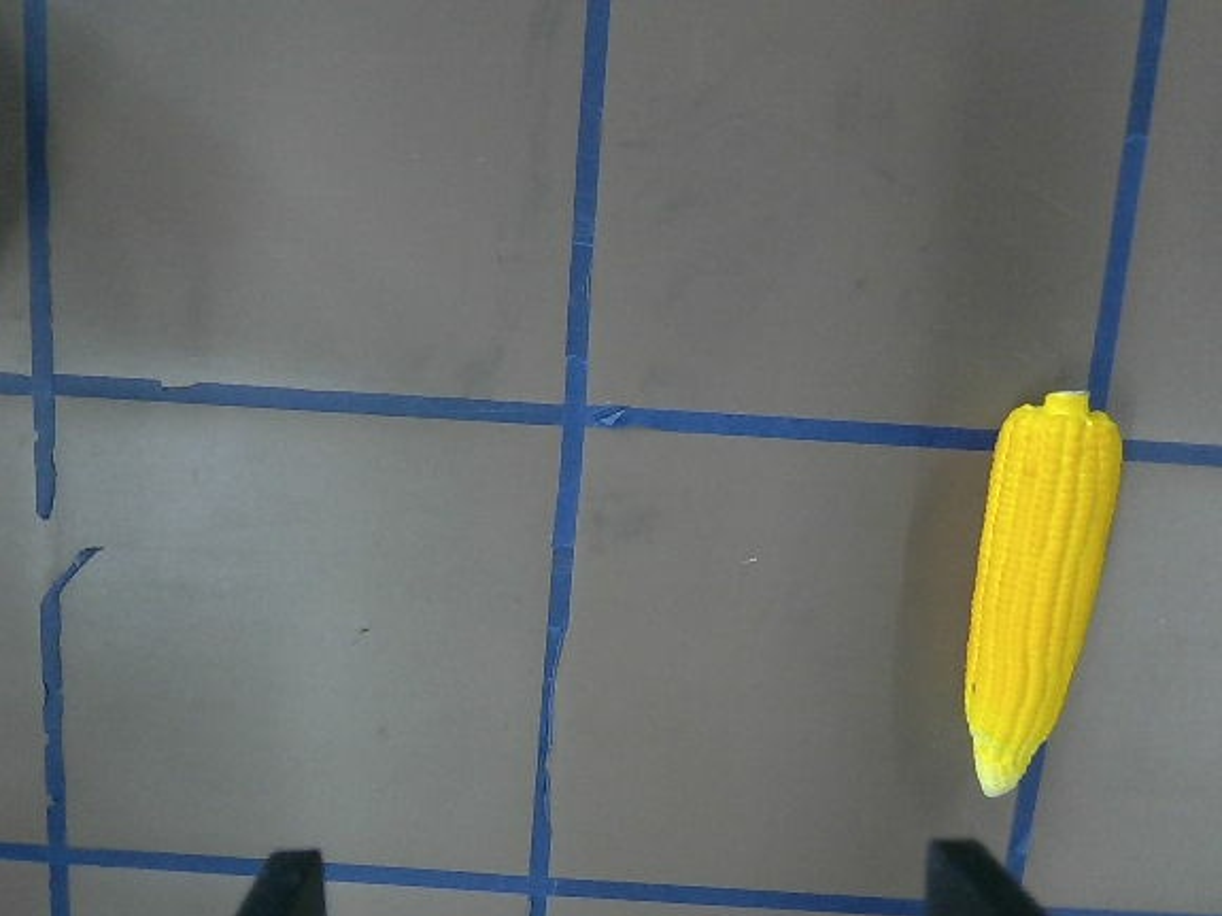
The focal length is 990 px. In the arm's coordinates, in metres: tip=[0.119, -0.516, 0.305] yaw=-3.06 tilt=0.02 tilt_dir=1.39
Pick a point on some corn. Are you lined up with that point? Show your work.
Corn: at (1059, 451)
Going straight down, the gripper lands at: (581, 553)
Gap right in the image ≈ 0.198 m
Gap up in the image ≈ 0.048 m
Image right, in the arm's axes = (cos(yaw), sin(yaw)) = (cos(-3.06), sin(-3.06)) = (-0.997, -0.082)
Image up, in the arm's axes = (-sin(yaw), cos(yaw)) = (0.082, -0.997)
Move = gap right × image right + gap up × image up = 0.198 × (-0.997, -0.082) + 0.048 × (0.082, -0.997) = (-0.193, -0.064) m
Target = tip + move = (0.119, -0.516) + (-0.193, -0.064) = (-0.074, -0.580) m
Length of the move = √((-0.193)² + (-0.064)²) = 0.203 m
Lined up (within 0.02 m)? 0.203 ≥ 0.02, so no
